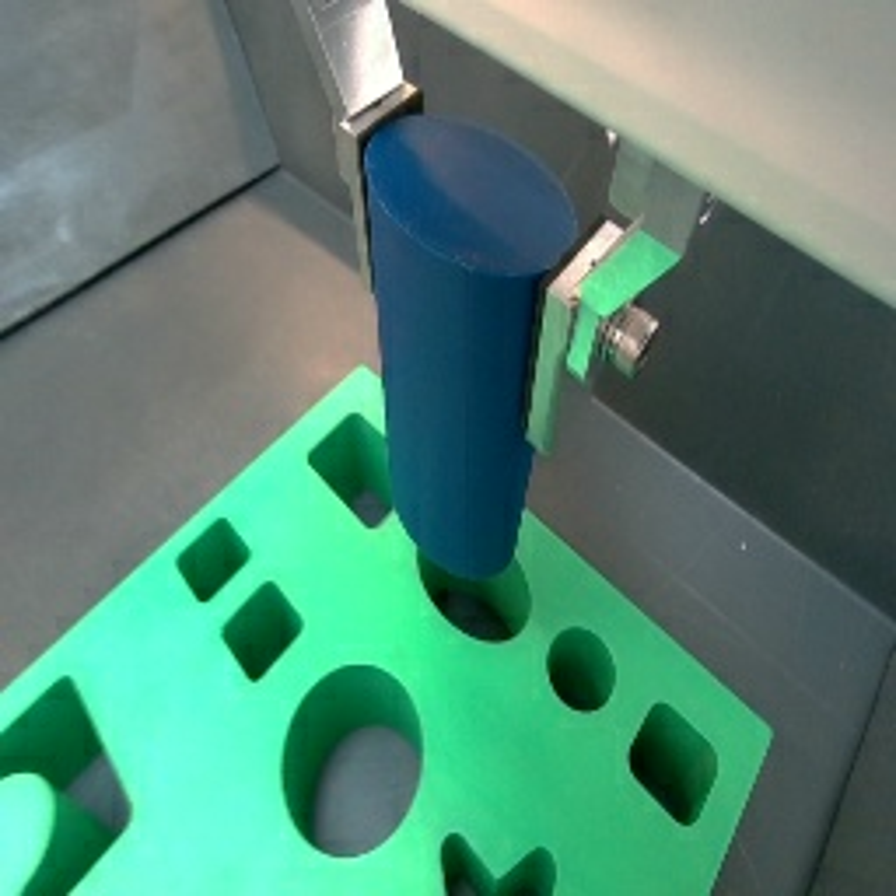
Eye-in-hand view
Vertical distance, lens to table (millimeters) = 257
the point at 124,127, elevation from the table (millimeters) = 55
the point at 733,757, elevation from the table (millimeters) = 49
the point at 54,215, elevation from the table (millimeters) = 35
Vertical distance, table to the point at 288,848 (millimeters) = 50
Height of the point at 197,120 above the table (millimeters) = 43
